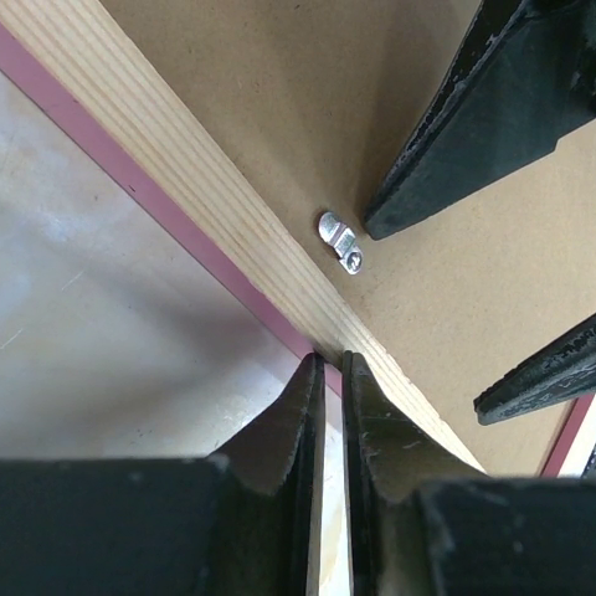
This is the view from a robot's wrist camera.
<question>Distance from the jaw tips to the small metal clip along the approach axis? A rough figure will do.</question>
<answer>0.03 m</answer>
